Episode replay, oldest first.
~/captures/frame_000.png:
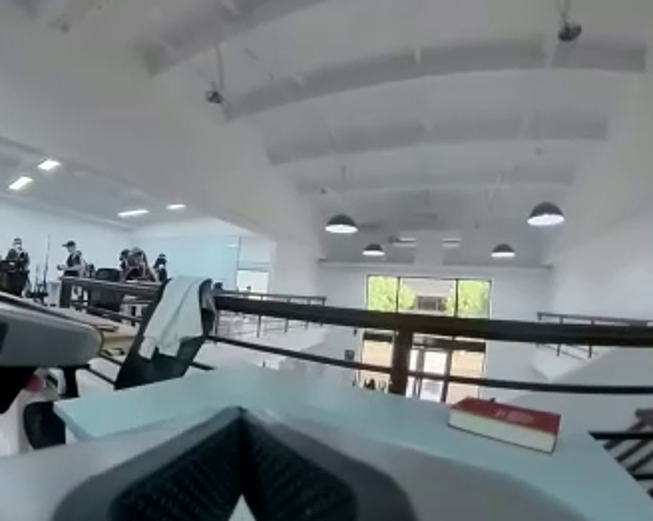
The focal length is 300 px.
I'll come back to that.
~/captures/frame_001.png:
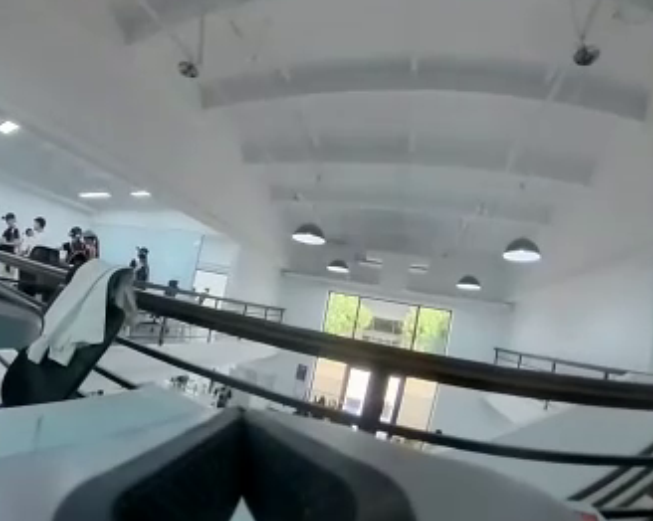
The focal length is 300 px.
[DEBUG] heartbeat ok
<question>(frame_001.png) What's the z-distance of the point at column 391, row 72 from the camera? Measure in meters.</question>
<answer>3.40 meters</answer>
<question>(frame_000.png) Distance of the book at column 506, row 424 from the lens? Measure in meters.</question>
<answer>0.69 meters</answer>
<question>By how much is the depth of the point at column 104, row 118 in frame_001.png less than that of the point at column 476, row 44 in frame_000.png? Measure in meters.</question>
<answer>0.74 meters</answer>
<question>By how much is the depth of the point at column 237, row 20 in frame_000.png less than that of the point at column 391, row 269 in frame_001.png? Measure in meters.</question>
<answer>4.28 meters</answer>
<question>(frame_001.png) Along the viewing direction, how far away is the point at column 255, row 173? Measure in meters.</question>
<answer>5.61 meters</answer>
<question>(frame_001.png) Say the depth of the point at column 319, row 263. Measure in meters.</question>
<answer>7.00 meters</answer>
